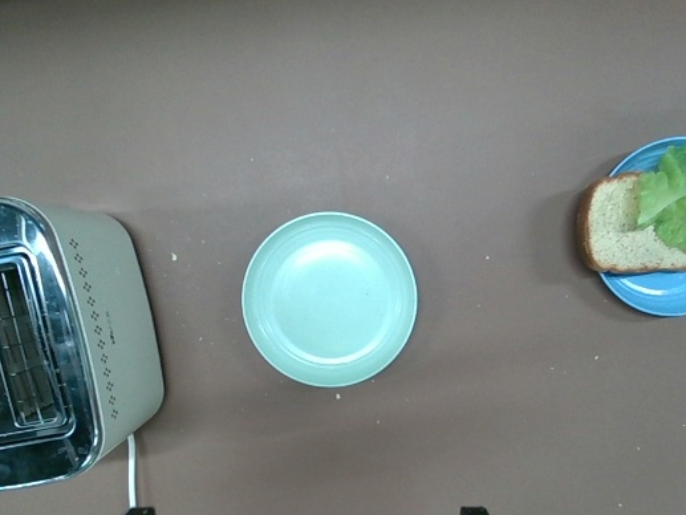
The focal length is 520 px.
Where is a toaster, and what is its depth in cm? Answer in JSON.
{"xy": [48, 280], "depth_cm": 42.4}
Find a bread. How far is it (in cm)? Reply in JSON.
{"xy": [613, 247], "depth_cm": 55.8}
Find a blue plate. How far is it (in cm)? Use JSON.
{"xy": [658, 294], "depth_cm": 59.5}
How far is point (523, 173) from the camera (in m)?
0.589
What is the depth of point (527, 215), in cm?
59.5
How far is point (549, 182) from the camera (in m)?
0.590
